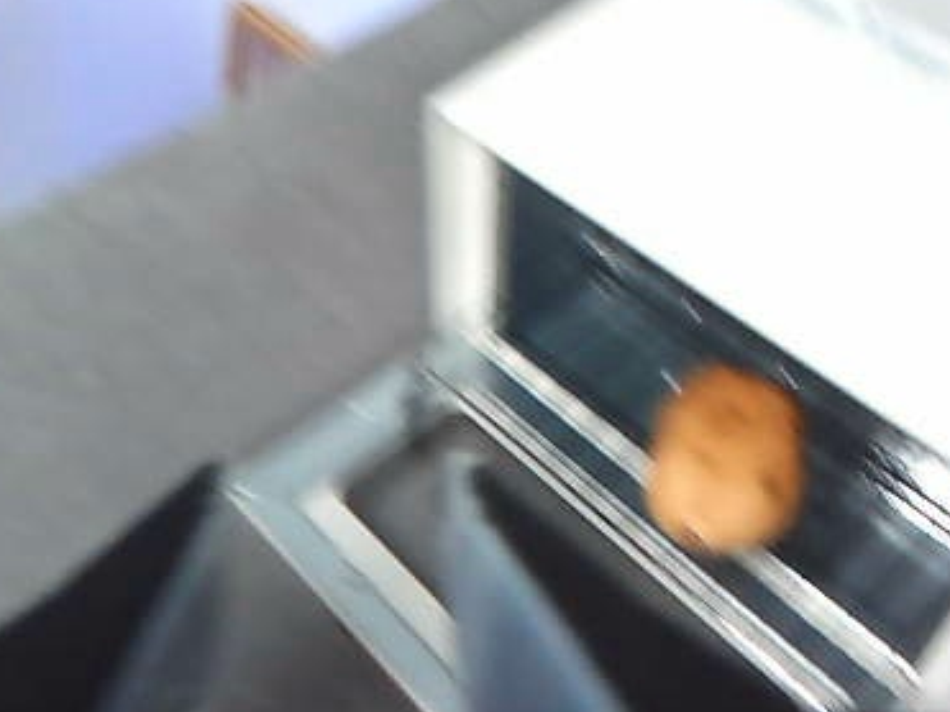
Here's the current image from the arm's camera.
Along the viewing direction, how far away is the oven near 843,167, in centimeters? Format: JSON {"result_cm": 50.1}
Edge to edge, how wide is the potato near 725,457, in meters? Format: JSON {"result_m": 0.062}
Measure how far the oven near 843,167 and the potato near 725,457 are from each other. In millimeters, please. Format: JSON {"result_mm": 136}
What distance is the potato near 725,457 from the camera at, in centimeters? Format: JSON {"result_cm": 48.1}
